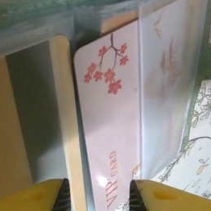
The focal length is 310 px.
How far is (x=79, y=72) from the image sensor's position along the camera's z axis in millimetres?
90

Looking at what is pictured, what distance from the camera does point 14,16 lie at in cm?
8.1

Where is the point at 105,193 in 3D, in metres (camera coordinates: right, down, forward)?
(0.000, 0.035, 0.129)

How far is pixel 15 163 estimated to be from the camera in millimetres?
92

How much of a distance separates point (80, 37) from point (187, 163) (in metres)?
0.15

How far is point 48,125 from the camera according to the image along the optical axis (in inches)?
3.70

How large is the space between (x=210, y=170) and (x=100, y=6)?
0.647ft

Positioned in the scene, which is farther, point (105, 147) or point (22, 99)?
point (105, 147)

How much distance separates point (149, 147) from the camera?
141mm

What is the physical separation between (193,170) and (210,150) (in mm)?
21

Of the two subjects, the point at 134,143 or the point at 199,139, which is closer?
the point at 134,143

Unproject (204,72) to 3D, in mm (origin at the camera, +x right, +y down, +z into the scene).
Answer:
(52, -17, 166)

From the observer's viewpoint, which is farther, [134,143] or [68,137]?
[134,143]

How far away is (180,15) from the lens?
4.62 inches

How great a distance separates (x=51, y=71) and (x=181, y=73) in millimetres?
71

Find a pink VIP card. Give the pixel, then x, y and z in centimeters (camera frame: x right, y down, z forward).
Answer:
(108, 118), at (0.1, 0.4, 11.0)

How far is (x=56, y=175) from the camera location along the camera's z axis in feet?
0.34

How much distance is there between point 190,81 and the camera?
0.15m
